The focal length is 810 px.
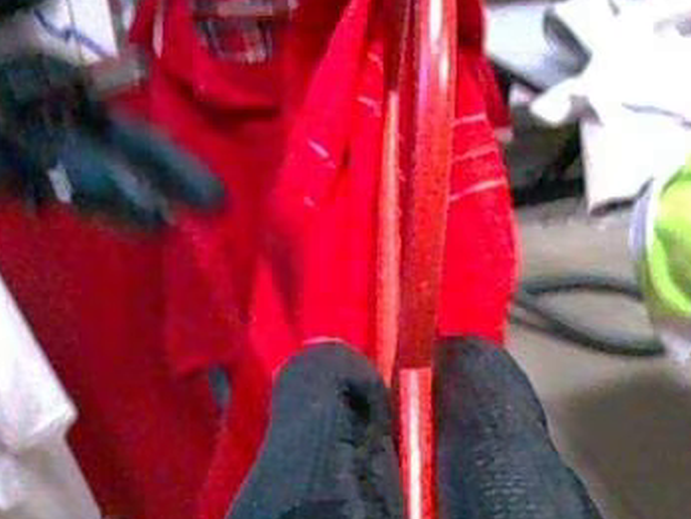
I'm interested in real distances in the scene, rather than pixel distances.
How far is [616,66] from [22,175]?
22.31 inches

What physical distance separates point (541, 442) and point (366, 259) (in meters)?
0.069

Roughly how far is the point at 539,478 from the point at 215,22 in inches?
33.71

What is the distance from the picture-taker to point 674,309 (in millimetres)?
624

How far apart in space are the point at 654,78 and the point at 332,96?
0.634 meters

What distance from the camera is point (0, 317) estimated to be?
71.1 centimetres

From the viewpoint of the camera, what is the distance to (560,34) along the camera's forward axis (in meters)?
0.839

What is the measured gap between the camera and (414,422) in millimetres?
77

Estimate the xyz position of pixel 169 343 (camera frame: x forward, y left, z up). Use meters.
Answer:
(0.787, 0.177, -0.085)

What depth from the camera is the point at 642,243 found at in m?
0.630

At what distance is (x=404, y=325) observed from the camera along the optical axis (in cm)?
8.5

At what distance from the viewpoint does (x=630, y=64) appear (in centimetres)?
72.5

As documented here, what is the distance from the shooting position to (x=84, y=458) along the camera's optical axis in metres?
0.922

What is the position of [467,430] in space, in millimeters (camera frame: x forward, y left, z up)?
(74, -12, -16)

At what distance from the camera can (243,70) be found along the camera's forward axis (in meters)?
0.884

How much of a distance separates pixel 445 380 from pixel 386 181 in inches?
2.43

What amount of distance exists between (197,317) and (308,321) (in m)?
0.659

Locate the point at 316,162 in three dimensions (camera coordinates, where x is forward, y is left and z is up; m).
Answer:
(0.147, 0.005, 0.018)
